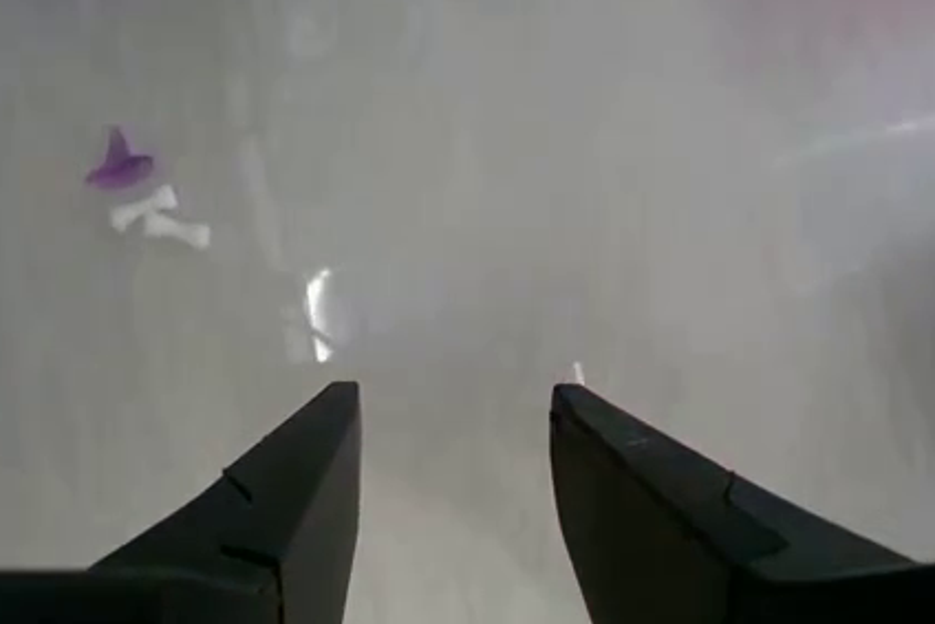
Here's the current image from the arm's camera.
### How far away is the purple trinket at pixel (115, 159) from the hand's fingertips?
8.2 inches

